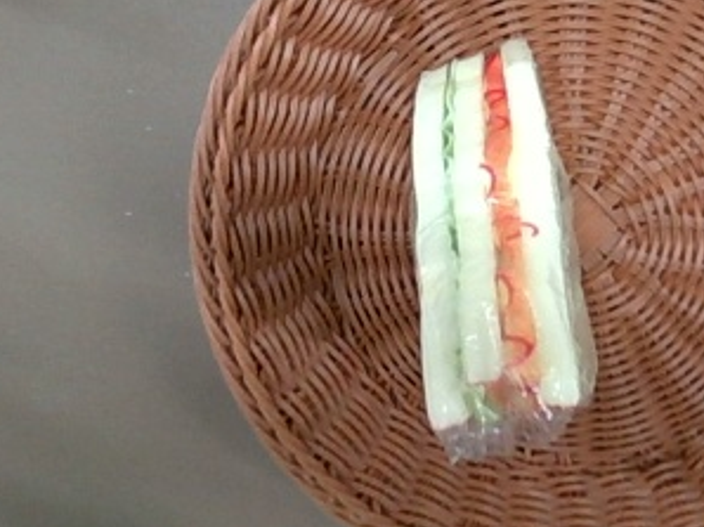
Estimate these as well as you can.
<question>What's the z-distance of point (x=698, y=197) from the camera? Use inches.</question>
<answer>I'd estimate 14.1 inches.</answer>
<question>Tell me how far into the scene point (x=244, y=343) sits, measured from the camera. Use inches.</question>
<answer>14.5 inches from the camera.</answer>
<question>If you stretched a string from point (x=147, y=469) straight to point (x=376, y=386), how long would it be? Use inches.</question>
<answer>approx 4.8 inches</answer>
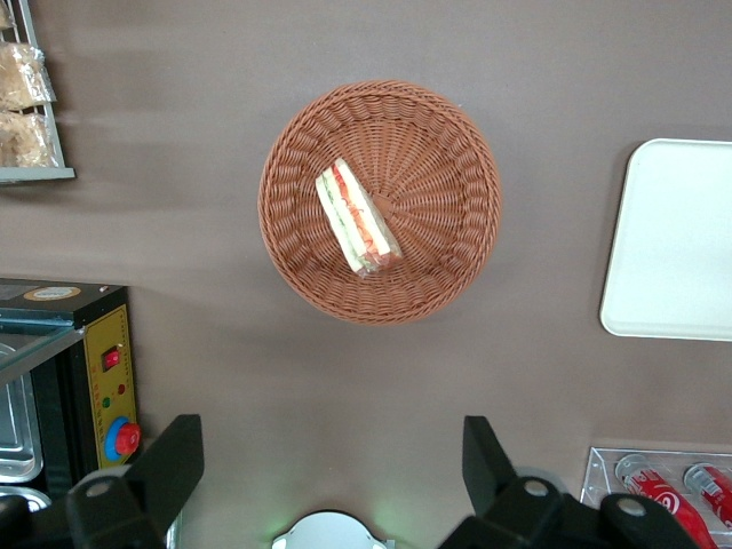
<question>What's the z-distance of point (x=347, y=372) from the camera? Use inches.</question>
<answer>I'd estimate 25.9 inches.</answer>
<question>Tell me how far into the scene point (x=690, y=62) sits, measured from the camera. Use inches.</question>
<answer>21.3 inches from the camera.</answer>
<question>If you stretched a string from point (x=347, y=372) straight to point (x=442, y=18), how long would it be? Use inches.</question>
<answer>approx 19.1 inches</answer>
